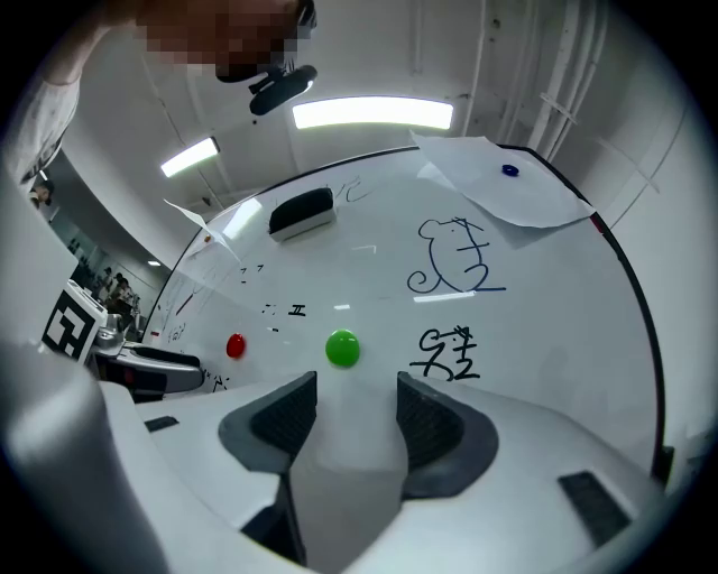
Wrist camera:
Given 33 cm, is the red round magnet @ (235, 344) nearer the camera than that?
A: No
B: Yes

B: Yes

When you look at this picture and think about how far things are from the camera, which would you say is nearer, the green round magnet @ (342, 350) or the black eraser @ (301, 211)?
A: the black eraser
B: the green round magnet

B: the green round magnet

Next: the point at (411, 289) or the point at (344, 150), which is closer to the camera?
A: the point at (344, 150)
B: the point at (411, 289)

B: the point at (411, 289)

